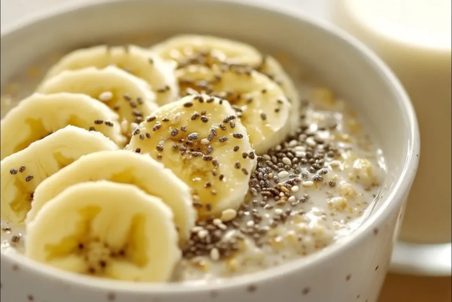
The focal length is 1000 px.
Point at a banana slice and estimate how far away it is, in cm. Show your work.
Location: (123, 174)
Opposite edges: (43, 181), (189, 192)
Size in pixels = √((189 - 43)² + (192 - 181)²) = 146 px
Real size ≈ 3.0 cm
Depth = focal length × real size / size in pixels = 1000 × 3.0 / 146 = 20.5 cm
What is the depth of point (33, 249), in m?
0.195
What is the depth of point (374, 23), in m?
0.274
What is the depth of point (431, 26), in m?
0.274
